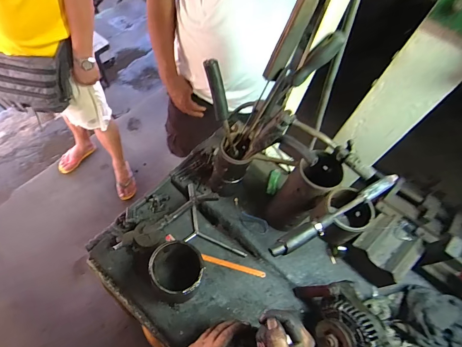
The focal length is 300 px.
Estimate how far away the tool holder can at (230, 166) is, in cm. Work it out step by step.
Opposite edges: (232, 150), (213, 191)
Physical span ≈ 11.1 cm
Span in pixels = √((232 − 213)² + (191 − 150)²) = 45 px
Depth = focal length × physical span / span in pixels = 300 × 11.1 / 45 = 74.0 cm
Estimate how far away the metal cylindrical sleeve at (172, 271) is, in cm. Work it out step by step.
Opposite edges: (176, 240), (176, 303)
Physical span ≈ 13.9 cm
Span in pixels = 303 − 240 = 63 px
Depth = focal length × physical span / span in pixels = 300 × 13.9 / 63 = 66.2 cm
